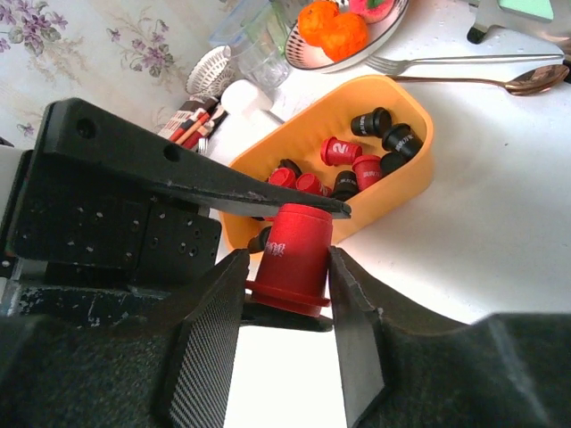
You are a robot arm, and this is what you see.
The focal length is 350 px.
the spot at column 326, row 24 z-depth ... 0.516 m
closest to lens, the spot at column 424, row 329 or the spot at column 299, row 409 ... the spot at column 424, row 329
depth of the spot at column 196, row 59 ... 0.751 m
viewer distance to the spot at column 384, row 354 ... 0.069 m
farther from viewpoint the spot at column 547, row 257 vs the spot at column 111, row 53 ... the spot at column 111, row 53
